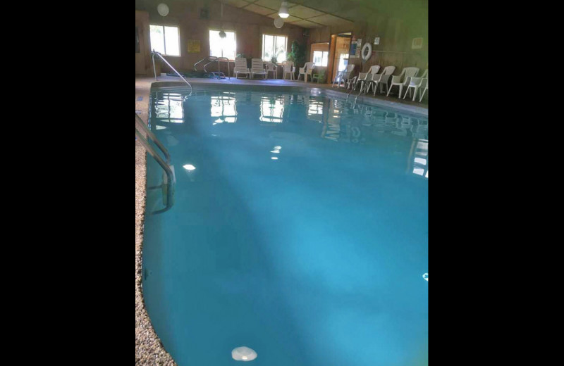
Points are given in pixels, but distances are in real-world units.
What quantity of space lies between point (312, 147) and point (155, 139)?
1.81 metres

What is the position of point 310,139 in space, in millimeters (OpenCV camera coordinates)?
(318, -483, 3756)

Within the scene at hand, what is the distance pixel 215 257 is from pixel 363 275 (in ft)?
2.29

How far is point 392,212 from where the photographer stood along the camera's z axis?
7.10 ft

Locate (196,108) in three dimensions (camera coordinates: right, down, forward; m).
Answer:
(-1.34, -1.16, 5.26)

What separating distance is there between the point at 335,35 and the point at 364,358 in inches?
386

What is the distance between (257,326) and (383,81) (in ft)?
23.9

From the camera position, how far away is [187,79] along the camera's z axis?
28.5 ft

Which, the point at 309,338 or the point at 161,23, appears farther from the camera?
the point at 161,23

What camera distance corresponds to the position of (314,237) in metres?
1.86

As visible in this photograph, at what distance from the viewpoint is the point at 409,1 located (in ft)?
21.7

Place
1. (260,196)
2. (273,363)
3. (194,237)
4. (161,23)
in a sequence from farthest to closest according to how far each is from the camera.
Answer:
(161,23) > (260,196) > (194,237) > (273,363)

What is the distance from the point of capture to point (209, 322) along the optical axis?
1202mm

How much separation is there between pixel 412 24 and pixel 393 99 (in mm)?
1835

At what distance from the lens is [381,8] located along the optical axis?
24.0 feet

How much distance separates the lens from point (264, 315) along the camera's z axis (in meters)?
1.28

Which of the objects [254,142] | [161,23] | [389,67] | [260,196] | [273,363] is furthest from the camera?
[161,23]

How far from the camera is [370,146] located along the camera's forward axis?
3.64m

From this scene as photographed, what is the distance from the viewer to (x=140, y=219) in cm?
142

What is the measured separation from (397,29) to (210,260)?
7.65 metres

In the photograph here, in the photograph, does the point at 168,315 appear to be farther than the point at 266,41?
No

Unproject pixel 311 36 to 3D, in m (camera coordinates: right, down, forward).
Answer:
(0.95, -4.62, 10.66)

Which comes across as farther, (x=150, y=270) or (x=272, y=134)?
(x=272, y=134)
